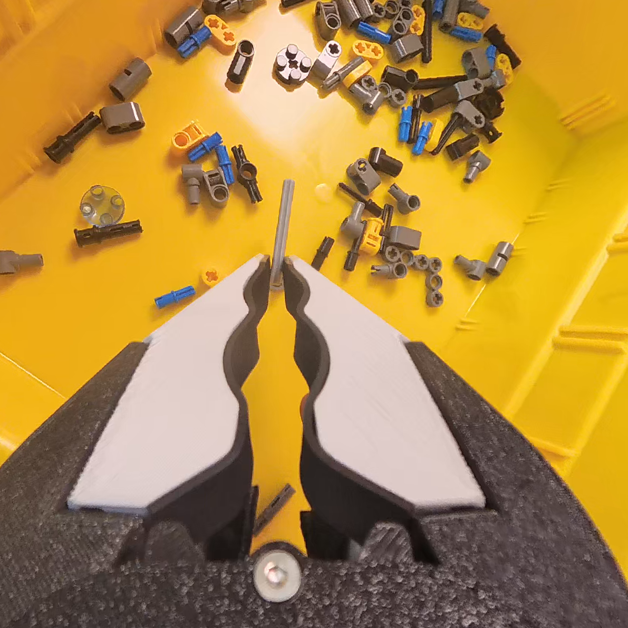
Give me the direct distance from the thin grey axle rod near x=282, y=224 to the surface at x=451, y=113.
The segment joining the thin grey axle rod near x=282, y=224 and the surface at x=451, y=113 has a length of 4.8 inches.
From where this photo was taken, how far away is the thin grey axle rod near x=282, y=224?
From the viewpoint of this photo, the thin grey axle rod near x=282, y=224 is 5.9 inches away.
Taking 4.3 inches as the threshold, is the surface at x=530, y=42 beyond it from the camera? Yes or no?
Yes.
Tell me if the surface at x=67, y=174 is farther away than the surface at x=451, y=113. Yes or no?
No.
